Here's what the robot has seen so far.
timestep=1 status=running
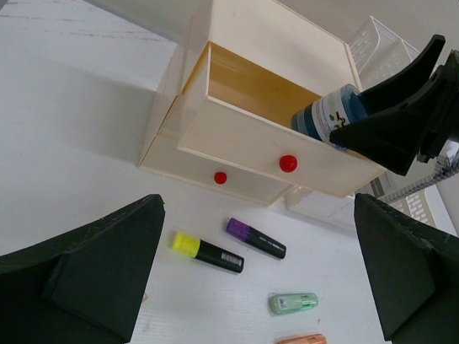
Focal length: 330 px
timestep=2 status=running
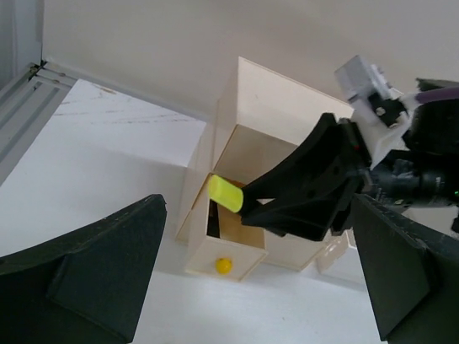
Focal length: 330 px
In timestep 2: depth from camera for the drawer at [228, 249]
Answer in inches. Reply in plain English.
The scene depth at the drawer at [228, 249] is 14 inches.
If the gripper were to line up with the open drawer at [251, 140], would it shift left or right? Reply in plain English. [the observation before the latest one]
The open drawer at [251, 140] lies to the gripper's left.
